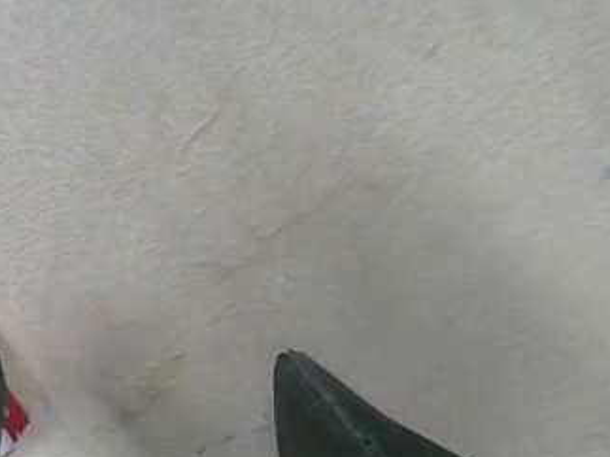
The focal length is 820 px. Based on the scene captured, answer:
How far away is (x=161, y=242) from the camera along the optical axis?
0.565 ft

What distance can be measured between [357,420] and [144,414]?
82 millimetres

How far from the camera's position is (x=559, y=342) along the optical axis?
19.0cm

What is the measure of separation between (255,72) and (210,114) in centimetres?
1.2

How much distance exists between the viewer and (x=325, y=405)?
0.371ft

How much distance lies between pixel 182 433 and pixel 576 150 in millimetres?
103

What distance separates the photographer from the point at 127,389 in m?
0.175

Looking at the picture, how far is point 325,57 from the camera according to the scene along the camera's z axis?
6.82 inches

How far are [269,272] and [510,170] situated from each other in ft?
0.178

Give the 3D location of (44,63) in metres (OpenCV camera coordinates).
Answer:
(-0.053, -0.034, 0.164)

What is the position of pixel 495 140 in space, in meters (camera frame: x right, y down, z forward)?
(0.038, -0.018, 0.181)

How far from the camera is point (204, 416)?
0.179 meters

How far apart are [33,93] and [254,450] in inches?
3.59

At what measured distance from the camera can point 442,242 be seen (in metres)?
0.182

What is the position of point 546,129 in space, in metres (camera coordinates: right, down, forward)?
(0.048, -0.020, 0.183)

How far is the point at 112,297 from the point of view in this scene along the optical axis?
0.172 m

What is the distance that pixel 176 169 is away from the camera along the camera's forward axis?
0.171 metres
